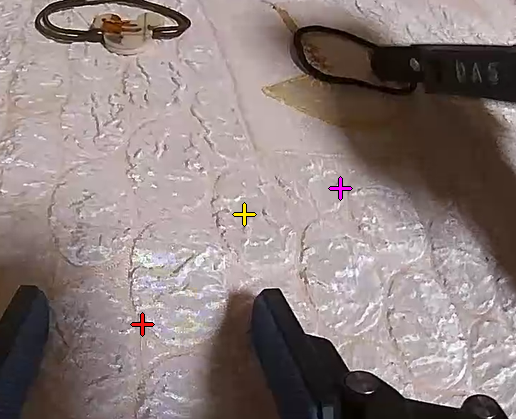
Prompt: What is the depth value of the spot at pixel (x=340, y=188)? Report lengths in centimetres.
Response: 16.8 cm

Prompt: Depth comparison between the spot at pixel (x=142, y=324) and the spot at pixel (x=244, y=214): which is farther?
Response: the spot at pixel (x=244, y=214)

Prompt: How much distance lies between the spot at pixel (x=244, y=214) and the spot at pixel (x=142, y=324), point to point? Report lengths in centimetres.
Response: 5.2 cm

